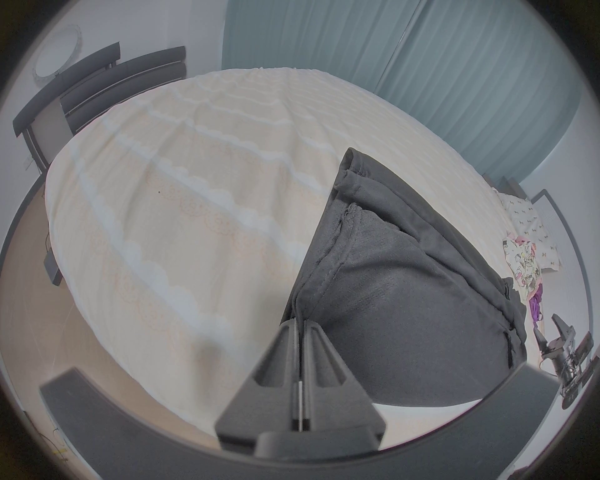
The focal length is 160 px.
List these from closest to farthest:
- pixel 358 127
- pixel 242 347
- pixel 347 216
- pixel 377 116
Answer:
pixel 242 347 < pixel 347 216 < pixel 358 127 < pixel 377 116

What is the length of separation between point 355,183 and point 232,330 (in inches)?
6.16

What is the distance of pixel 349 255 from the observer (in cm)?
11.8

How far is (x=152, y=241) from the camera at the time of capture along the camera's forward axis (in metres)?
0.094

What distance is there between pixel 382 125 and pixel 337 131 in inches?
9.21

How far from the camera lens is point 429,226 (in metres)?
0.167

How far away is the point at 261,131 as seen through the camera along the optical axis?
188 millimetres

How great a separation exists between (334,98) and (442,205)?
0.427 meters

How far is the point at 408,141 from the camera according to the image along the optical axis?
0.358 metres

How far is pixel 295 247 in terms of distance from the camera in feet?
0.401

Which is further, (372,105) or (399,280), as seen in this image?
(372,105)

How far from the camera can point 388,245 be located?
128mm

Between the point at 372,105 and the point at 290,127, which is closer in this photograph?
the point at 290,127

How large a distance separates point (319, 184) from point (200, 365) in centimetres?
17.9

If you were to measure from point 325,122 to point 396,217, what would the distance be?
223 mm

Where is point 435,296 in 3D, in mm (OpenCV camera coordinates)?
(140, 57, 130)

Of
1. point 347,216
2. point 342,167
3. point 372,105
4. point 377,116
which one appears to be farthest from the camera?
point 372,105

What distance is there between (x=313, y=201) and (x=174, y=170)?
142 mm

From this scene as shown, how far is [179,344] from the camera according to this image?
73 millimetres

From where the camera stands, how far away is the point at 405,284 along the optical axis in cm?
12.4

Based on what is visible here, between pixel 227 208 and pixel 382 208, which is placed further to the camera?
pixel 382 208

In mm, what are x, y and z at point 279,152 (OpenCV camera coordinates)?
(-23, -99, 170)

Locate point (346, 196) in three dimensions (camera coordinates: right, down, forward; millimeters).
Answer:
(45, -42, 151)
